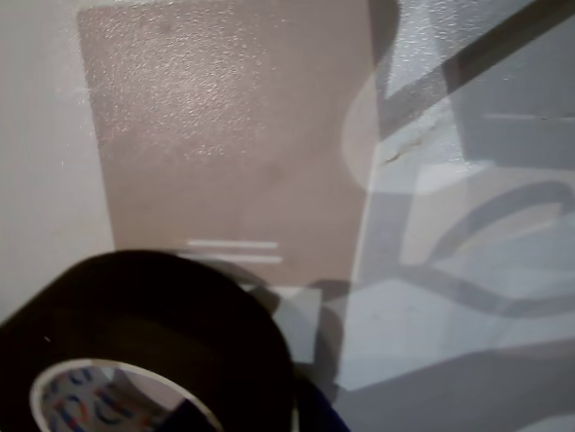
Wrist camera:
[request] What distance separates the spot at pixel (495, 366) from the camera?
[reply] about 0.121m
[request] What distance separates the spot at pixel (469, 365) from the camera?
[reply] about 0.122m
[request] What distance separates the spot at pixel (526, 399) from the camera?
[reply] about 0.128m
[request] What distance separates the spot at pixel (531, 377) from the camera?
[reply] about 0.122m
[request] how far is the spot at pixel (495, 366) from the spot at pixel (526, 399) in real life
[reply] about 0.033m
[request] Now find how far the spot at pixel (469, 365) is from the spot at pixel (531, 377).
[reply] about 0.033m
